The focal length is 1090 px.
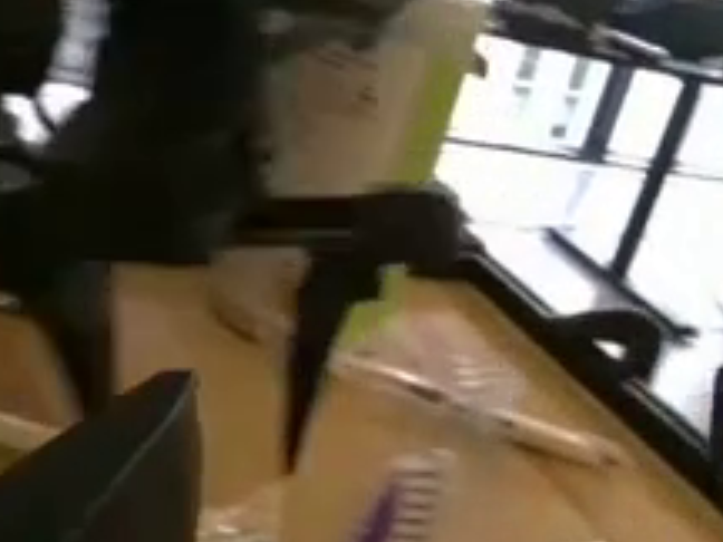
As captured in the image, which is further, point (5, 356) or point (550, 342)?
point (550, 342)

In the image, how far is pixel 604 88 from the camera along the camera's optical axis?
3904 millimetres

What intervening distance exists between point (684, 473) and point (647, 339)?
0.123m

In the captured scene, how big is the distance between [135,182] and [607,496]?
0.358 m

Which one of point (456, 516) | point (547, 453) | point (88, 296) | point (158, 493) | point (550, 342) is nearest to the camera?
point (158, 493)

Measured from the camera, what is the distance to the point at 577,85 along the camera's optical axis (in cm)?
386.6

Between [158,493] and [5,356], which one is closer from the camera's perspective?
[158,493]

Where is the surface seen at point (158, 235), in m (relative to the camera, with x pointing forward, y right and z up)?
(0.291, -0.054, 0.010)

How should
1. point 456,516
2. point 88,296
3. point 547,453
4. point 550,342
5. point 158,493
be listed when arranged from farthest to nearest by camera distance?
point 550,342, point 547,453, point 456,516, point 88,296, point 158,493

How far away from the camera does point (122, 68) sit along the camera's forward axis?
1.055 feet

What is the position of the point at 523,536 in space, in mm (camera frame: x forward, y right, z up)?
(505, 75, -122)

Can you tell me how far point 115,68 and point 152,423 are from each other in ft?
0.818

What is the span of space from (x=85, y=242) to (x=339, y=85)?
27.0cm

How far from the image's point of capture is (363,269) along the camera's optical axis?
0.337 meters

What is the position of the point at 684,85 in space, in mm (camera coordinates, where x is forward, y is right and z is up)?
(3151, 951, 548)

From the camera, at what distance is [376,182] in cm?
56.4

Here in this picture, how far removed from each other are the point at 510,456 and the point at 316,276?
0.260 meters

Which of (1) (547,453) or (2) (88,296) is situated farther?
(1) (547,453)

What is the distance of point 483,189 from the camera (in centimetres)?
367.6

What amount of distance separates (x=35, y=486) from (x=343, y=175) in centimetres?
48.7

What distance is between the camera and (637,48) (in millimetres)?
2671

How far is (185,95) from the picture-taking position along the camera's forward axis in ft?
1.006

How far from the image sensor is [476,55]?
574mm
